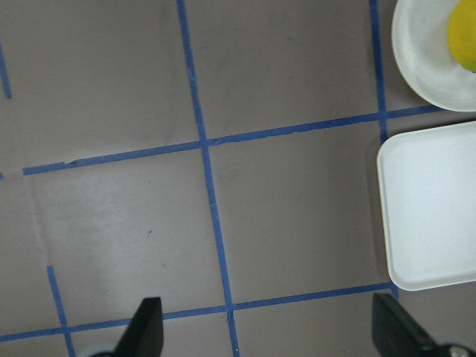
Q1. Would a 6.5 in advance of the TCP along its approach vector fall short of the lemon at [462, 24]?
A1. Yes

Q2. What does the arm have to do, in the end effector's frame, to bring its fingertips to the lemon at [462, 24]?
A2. Shift 9.4 in right, 8.1 in up and 10.0 in forward.

